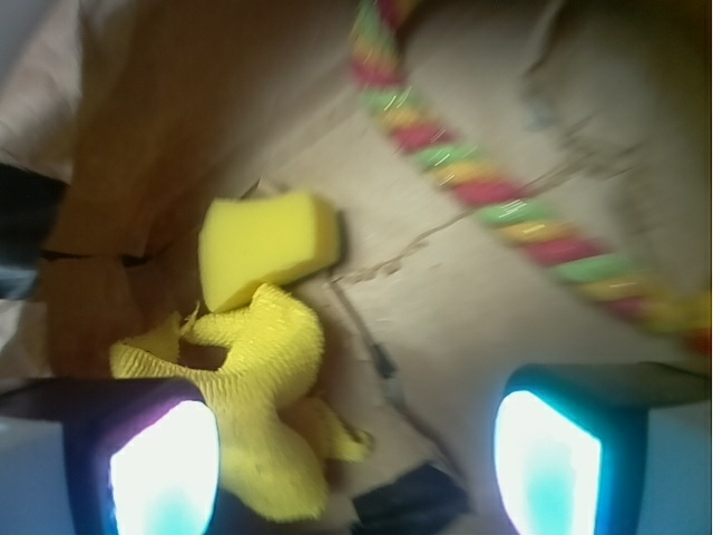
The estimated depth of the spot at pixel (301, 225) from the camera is 13.2 centimeters.
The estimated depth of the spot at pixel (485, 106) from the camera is 13.3 centimeters.
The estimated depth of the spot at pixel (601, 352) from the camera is 12.2 centimeters.
